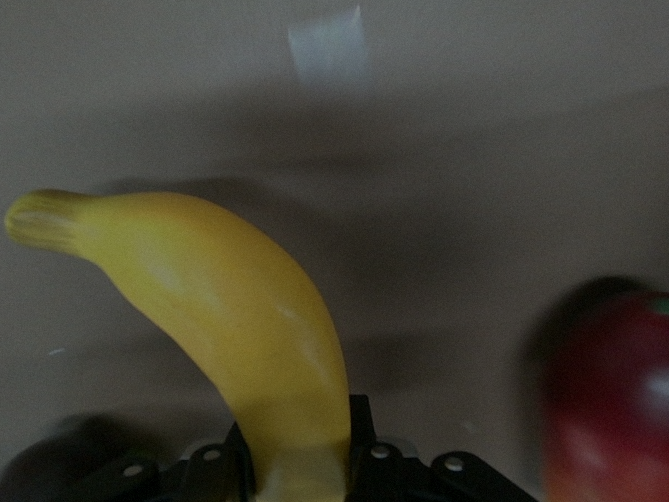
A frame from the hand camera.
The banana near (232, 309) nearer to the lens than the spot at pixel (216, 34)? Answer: Yes
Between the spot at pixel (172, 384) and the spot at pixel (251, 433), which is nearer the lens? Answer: spot at pixel (251, 433)
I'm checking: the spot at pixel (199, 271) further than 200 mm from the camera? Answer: No
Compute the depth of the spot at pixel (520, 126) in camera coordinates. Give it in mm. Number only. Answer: 148
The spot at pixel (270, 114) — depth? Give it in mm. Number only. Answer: 144
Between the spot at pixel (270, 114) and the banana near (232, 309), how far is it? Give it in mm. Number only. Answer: 74
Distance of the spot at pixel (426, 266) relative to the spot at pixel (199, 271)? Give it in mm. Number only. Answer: 95
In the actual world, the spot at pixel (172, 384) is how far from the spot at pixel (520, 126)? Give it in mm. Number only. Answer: 173
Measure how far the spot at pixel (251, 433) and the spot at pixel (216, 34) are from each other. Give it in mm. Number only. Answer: 121
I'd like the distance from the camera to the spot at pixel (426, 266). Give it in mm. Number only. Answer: 167
